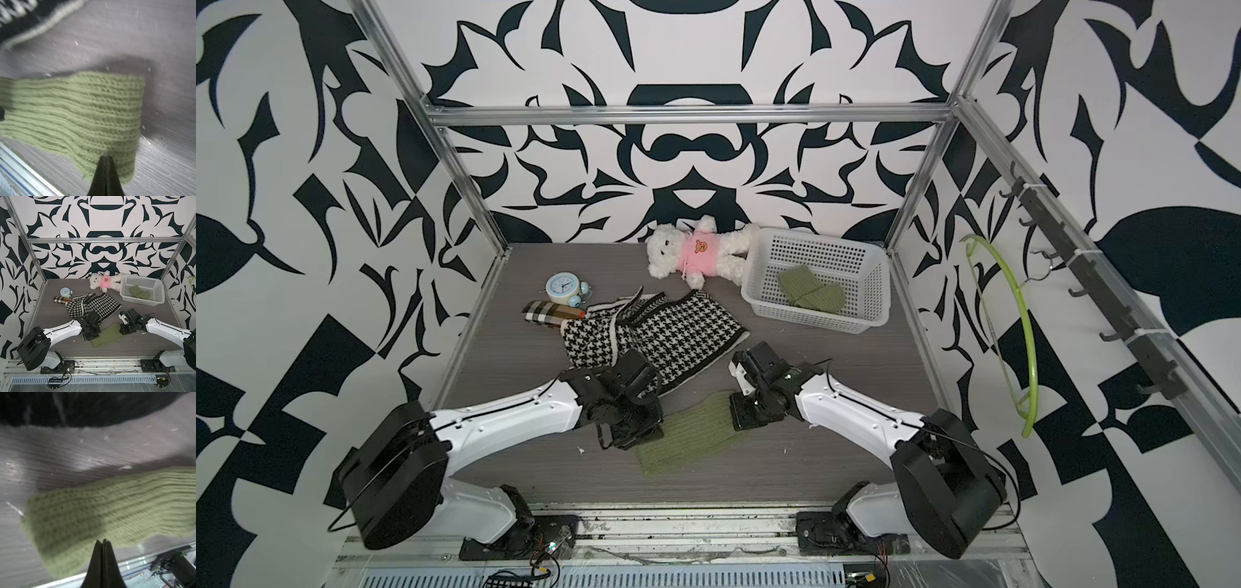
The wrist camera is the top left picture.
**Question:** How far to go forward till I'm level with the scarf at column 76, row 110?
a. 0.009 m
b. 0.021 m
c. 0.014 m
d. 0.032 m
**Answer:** d. 0.032 m

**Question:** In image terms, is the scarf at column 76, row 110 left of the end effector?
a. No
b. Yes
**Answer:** b. Yes

